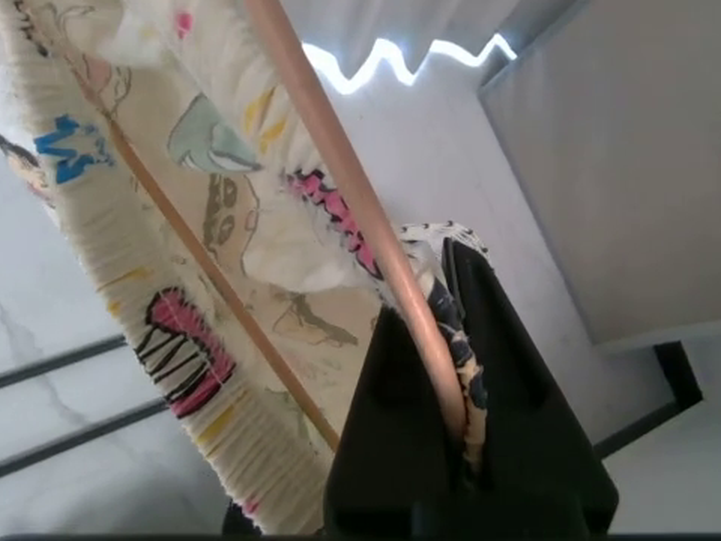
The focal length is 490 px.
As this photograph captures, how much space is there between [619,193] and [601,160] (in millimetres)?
90

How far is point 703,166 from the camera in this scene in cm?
92.8

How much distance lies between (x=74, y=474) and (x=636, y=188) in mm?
1268

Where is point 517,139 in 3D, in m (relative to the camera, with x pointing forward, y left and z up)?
(1.285, -0.422, 0.355)

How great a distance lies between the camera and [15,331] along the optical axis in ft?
3.001

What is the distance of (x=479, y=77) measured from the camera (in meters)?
1.336

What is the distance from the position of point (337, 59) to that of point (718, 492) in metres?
1.216

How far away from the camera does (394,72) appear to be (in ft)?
4.117

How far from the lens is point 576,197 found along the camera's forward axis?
3.904ft

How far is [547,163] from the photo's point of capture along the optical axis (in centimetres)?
123.4

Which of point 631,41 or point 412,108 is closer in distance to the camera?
point 631,41

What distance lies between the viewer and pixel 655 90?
0.968m

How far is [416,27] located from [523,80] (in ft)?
1.006

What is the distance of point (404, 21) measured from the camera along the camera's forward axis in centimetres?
112.9

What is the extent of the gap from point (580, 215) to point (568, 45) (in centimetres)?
40.4

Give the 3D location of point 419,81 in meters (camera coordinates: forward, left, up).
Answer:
(1.272, -0.157, 0.497)

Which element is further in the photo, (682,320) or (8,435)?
(682,320)

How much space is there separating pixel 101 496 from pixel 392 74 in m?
1.118

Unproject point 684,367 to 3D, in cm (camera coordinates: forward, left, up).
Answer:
(126.2, -88.3, -26.5)

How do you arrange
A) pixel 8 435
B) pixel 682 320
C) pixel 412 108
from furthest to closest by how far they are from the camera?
pixel 412 108, pixel 682 320, pixel 8 435

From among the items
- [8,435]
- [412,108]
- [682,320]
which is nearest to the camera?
[8,435]

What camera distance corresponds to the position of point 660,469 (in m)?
0.994
